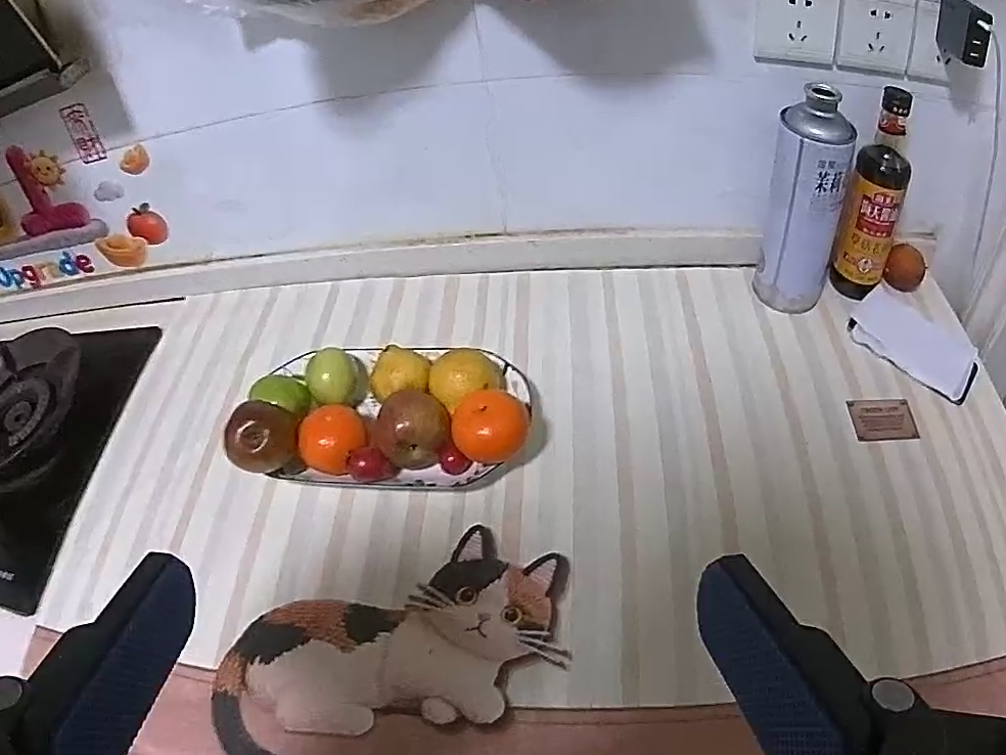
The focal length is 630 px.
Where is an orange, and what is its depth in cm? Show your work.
Position in the image: (490, 422)
Edges: (451, 426), (529, 426)
Size in pixels = 529 − 451 = 78 px
Real size ≈ 6.2 cm
Depth = focal length × real size / size in pixels = 630 × 6.2 / 78 = 50.1 cm
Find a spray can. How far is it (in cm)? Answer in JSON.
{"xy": [814, 140], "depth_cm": 47.2}
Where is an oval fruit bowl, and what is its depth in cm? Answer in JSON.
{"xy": [427, 478], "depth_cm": 53.6}
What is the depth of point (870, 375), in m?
0.541
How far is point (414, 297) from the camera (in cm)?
72.1
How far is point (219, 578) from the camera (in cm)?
51.5
